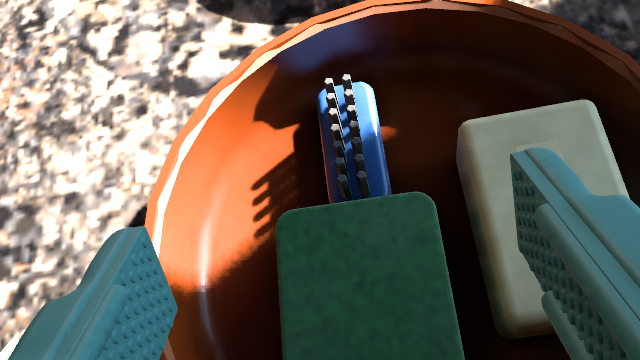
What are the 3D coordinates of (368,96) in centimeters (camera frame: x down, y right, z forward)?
(-3.9, 2.3, 27.2)

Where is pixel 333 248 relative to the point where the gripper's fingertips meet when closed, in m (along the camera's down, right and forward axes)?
(0.012, 0.002, 0.072)

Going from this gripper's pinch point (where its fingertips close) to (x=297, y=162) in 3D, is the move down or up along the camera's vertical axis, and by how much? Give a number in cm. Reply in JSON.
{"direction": "up", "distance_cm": 2.3}

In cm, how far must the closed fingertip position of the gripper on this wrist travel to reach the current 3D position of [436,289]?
7.5

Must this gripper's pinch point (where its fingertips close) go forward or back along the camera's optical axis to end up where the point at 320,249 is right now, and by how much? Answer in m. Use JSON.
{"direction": "forward", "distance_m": 0.072}

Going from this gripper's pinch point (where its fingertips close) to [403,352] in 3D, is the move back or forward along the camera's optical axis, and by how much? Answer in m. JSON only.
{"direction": "forward", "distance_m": 0.051}

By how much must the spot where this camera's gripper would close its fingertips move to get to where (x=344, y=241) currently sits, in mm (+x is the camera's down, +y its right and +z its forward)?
(9, 6, 72)

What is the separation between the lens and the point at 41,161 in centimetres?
31.4

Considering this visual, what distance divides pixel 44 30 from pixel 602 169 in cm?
32.0

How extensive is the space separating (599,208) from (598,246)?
0.038 feet

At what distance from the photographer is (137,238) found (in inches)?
5.72

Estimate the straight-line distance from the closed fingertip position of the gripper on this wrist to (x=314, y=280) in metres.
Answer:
0.07

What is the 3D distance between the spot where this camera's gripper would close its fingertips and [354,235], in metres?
0.07

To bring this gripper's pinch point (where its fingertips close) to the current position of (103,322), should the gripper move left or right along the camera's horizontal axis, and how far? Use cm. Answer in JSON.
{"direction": "left", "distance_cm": 4.7}

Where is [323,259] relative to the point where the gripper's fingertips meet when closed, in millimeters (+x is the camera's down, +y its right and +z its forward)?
(16, -2, 71)

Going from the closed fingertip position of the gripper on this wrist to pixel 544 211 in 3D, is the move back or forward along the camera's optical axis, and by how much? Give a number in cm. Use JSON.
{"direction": "back", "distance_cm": 3.7}

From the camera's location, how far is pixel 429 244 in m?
0.22

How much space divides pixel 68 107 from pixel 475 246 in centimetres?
23.4

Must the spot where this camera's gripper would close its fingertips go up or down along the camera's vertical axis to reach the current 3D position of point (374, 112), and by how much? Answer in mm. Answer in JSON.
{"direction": "up", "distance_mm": 46}

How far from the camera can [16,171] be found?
0.31 metres
